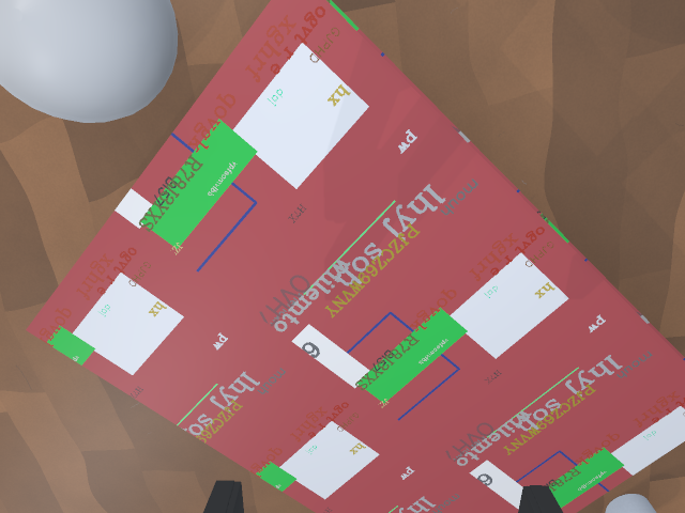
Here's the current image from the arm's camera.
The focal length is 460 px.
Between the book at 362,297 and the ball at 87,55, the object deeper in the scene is the book.
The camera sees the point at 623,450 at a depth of 19.3 cm.
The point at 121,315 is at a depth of 16.8 cm.
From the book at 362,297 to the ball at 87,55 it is 10.9 cm.
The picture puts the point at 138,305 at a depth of 16.6 cm.
